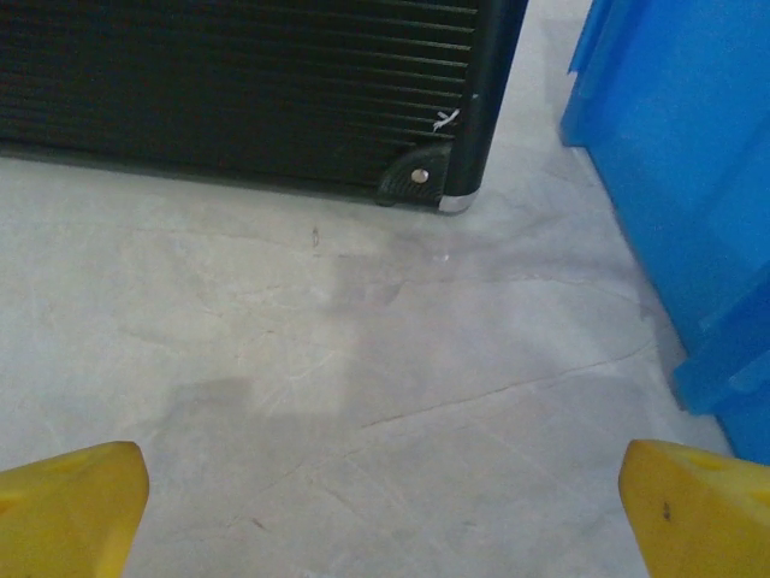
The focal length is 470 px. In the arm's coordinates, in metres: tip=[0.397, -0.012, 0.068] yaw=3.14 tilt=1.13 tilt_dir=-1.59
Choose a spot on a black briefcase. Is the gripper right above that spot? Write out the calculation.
Black briefcase: pixel (242, 84)
Spot straight below the gripper: (373, 526)
Error right in the picture: about -0.046 m
Error up in the picture: about 0.118 m
Picture right, in the arm's axes = (cos(yaw), sin(yaw)) = (cos(3.14), sin(3.14)) = (-1.000, 0.002)
Picture up, in the arm's axes = (-sin(yaw), cos(yaw)) = (-0.002, -1.000)
Move = error right * picture right + error up * picture up = -0.046 * (-1.000, 0.002) + 0.118 * (-0.002, -1.000) = (0.046, -0.118) m
New position = tip + move = (0.397, -0.012) + (0.046, -0.118) = (0.443, -0.130) m
Distance to move = sqrt(0.046^2 + (-0.118)^2) = 0.127 m
Lined up (within 0.02 m)? 0.127 >= 0.02, so no
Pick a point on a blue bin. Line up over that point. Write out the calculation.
Blue bin: pixel (674, 145)
Spot straight below the gripper: (373, 526)
Error right in the picture: about 0.102 m
Error up in the picture: about 0.109 m
Picture right, in the arm's axes = (cos(yaw), sin(yaw)) = (cos(3.14), sin(3.14)) = (-1.000, 0.002)
Picture up, in the arm's axes = (-sin(yaw), cos(yaw)) = (-0.002, -1.000)
Move = error right * picture right + error up * picture up = 0.102 * (-1.000, 0.002) + 0.109 * (-0.002, -1.000) = (-0.102, -0.109) m
New position = tip + move = (0.397, -0.012) + (-0.102, -0.109) = (0.295, -0.121) m
Distance to move = sqrt((-0.102)^2 + (-0.109)^2) = 0.149 m
Lined up before the move (within 0.02 m)? 0.149 >= 0.02, so no
